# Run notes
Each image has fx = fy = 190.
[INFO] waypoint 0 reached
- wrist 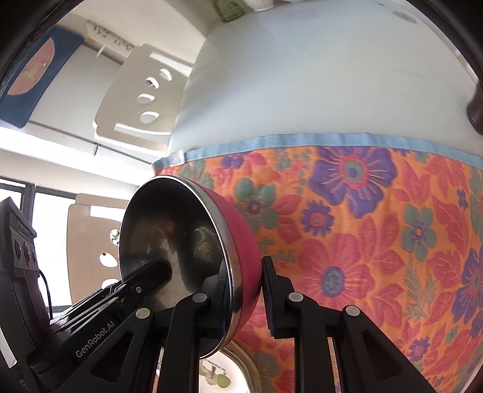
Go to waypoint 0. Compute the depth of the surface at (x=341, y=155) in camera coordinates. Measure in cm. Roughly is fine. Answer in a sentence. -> From the lens, the surface at (x=341, y=155) is about 20 centimeters away.
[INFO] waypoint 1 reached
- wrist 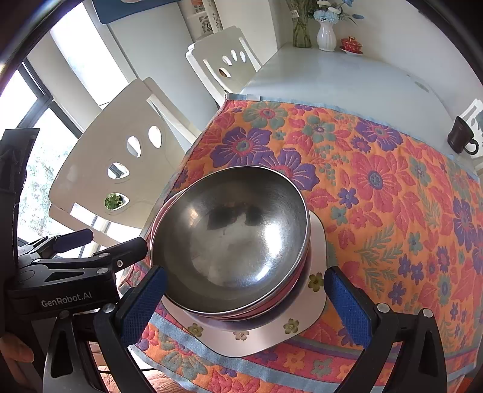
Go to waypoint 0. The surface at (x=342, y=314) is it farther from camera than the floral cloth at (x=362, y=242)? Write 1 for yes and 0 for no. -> 0
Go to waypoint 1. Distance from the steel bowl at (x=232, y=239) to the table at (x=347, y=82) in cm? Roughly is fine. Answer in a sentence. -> From the table at (x=347, y=82) to the steel bowl at (x=232, y=239) it is 59 centimeters.
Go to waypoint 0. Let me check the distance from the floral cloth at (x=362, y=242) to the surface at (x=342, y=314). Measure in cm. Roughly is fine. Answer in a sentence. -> The direct distance between the floral cloth at (x=362, y=242) and the surface at (x=342, y=314) works out to 15 centimeters.
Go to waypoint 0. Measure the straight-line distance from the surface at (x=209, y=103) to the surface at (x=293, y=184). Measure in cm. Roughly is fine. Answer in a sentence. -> Measured in 3D, the distance from the surface at (x=209, y=103) to the surface at (x=293, y=184) is 26 centimeters.
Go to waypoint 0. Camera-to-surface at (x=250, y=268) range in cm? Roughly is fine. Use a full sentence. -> The distance between the camera and the surface at (x=250, y=268) comes out to 9 centimeters.
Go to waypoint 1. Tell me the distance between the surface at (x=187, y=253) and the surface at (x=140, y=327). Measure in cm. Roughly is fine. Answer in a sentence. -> distance from the surface at (x=187, y=253) to the surface at (x=140, y=327) is roughly 8 centimeters
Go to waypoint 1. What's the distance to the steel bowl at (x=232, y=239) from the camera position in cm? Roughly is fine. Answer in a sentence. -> In camera coordinates, the steel bowl at (x=232, y=239) has a depth of 15 centimeters.
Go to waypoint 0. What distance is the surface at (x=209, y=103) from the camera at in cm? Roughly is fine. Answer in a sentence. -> The estimated depth of the surface at (x=209, y=103) from the camera is 34 centimeters.
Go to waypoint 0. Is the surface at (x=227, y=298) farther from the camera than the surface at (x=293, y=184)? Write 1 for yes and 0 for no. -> 0
